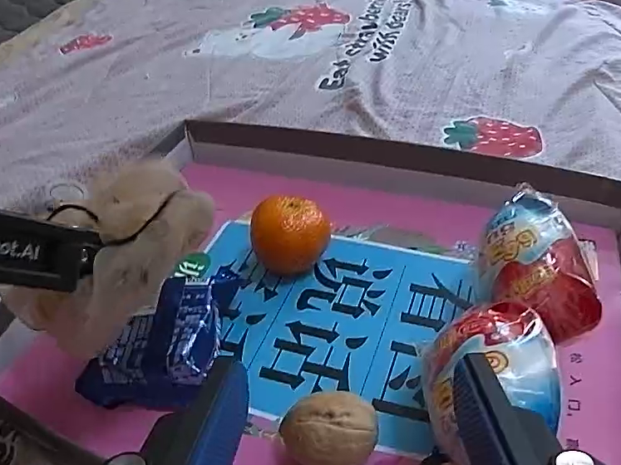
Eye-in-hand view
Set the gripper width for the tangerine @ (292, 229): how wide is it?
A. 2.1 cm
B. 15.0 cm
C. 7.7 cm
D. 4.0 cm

D

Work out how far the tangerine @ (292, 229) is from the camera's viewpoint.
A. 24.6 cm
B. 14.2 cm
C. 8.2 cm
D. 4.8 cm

A

